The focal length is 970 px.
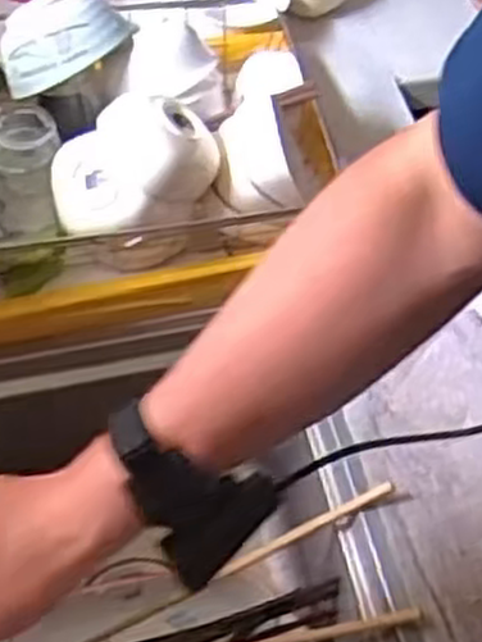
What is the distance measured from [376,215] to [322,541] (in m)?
0.383

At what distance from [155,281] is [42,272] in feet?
0.315

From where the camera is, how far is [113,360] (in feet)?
2.717

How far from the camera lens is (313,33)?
1078 millimetres

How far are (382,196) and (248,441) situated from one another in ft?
0.474

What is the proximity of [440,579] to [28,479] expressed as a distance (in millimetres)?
330

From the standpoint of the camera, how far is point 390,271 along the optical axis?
471mm

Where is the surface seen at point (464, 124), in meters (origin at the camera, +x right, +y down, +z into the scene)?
(0.098, -0.085, 0.412)

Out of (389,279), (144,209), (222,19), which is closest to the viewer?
(389,279)

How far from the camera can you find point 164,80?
842 mm

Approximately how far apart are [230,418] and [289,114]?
42.8 centimetres

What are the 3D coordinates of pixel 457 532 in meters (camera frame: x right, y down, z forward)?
(0.158, 0.151, 0.737)

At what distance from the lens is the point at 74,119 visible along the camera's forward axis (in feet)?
2.875

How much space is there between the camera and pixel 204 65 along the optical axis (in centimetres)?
87.3

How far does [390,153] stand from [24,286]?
442 millimetres

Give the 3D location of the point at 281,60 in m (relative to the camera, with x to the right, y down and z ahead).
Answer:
(0.037, -0.240, 0.871)

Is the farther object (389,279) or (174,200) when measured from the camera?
(174,200)

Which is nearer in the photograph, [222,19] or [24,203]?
[24,203]

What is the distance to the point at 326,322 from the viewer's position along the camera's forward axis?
48.6 centimetres

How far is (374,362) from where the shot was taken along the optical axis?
0.499 metres

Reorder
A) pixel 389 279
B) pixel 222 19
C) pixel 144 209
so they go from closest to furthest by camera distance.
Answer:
pixel 389 279, pixel 144 209, pixel 222 19

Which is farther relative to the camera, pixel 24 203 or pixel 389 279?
pixel 24 203

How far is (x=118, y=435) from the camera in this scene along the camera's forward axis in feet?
1.732
